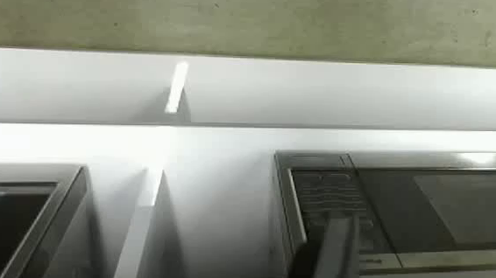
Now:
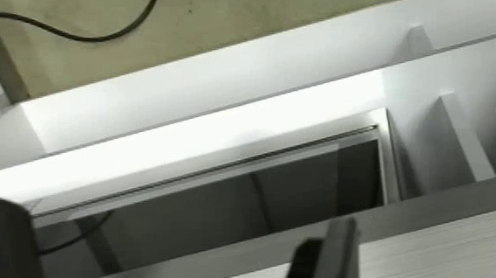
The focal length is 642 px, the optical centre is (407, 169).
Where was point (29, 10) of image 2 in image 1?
out of view
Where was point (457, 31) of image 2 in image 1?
[219, 101]
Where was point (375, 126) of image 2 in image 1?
[55, 183]
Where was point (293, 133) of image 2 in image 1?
out of view
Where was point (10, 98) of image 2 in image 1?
out of view
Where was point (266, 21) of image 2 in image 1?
[21, 31]
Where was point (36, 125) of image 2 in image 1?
out of view
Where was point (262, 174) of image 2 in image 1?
out of view
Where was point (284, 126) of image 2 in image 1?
out of view
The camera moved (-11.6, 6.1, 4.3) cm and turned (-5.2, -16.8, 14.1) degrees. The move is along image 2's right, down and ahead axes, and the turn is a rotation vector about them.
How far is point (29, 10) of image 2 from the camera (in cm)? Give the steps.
Same point in image 1: out of view, so can't triangulate
Estimated depth ~ 122.9 cm
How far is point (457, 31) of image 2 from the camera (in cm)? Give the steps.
Same point in image 1: (219, 101)
Lens distortion: small
Without the rotation = (219, 101) rotated by (5.2, 16.8, -14.1) degrees = (392, 70)
Shift in x = 392 - 457 = -65 px
Pixels from centre = 392 - 407 = -15 px
Depth = (focal length * move right - pixels from centre * move ahead) / shift = (642 * (-11.6) - (-15) * 4.3) / (-65) = (-7447.2 - (-64.5)) / (-65) = -7382.7 / (-65) = 113.6 cm
